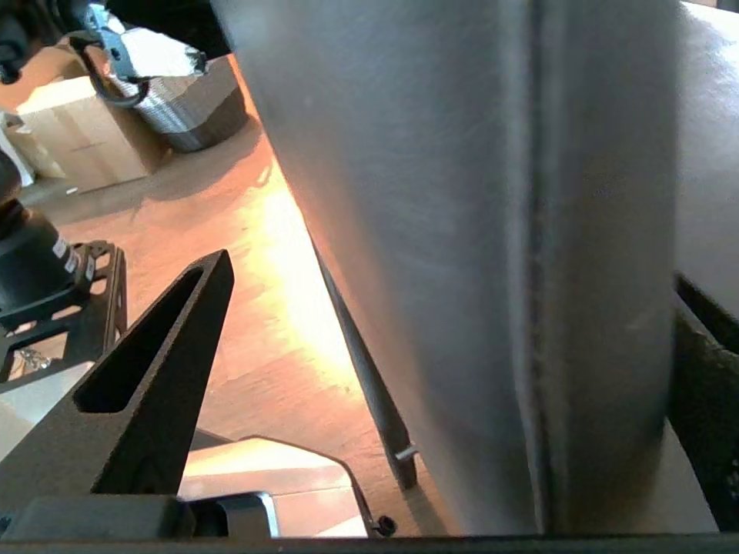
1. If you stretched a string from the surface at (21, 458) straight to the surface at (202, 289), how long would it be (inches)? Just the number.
1.8
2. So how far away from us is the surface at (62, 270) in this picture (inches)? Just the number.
19.7
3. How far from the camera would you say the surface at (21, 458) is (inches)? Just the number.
2.8
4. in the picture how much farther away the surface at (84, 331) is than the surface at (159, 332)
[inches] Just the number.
15.2
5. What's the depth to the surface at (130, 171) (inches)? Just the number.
64.5
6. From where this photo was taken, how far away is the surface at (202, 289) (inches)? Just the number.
4.2
